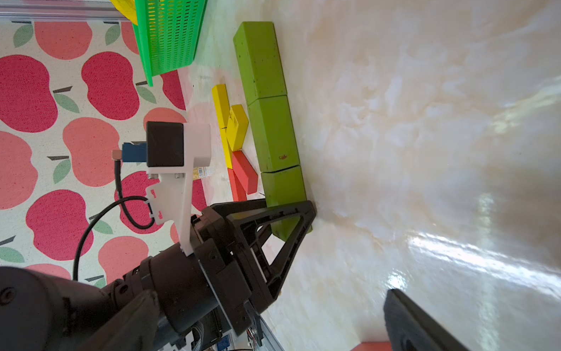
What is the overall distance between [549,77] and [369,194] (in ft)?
0.30

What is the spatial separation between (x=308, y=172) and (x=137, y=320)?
16.0cm

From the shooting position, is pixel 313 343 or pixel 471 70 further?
pixel 313 343

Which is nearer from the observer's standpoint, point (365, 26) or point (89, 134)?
point (365, 26)

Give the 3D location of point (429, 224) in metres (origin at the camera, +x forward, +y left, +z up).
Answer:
(0.130, -0.077, -0.024)

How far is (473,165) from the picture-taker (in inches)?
4.24

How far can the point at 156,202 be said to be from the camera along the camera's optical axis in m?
0.18

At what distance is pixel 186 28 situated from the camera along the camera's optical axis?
36.5 cm

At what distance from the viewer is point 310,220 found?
20.9 centimetres

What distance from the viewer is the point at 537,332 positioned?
0.337 feet

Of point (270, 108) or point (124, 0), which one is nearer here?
point (270, 108)

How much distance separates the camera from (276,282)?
18.7 centimetres

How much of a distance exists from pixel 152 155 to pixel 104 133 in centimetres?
66.9

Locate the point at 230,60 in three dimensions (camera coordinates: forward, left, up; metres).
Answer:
(0.312, 0.068, 0.144)

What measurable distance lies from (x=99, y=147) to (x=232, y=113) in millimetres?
588

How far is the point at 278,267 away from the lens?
0.19 m

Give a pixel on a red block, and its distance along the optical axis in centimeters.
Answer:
(244, 171), 32.0 centimeters

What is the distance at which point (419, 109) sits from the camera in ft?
0.40
